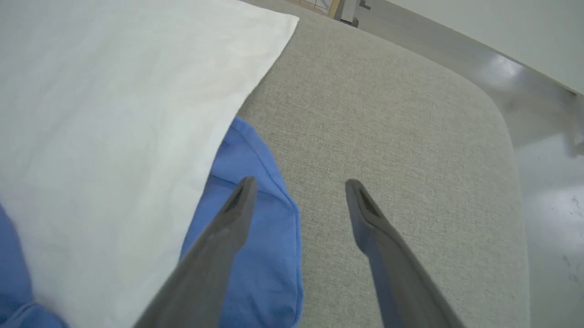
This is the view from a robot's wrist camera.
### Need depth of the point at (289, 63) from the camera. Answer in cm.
21.9

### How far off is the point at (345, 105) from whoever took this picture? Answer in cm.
21.4

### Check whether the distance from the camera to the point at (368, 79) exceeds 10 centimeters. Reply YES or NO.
YES

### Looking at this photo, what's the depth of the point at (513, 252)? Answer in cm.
20.8

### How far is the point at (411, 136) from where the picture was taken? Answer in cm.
22.0

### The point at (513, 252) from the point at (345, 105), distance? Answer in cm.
21.5

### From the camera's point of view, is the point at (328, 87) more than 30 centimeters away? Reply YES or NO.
NO

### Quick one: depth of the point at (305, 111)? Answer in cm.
20.0

